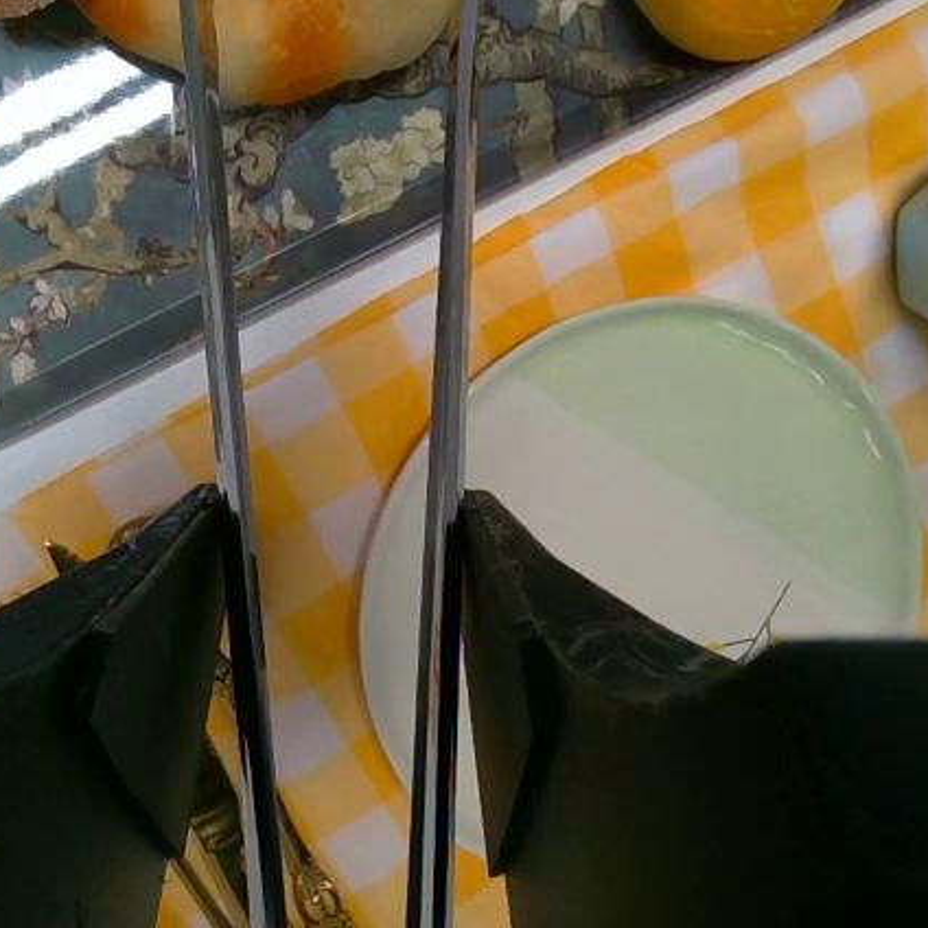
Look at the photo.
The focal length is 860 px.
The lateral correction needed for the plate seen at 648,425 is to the right.
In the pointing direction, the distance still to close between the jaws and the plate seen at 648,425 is 9.6 cm.
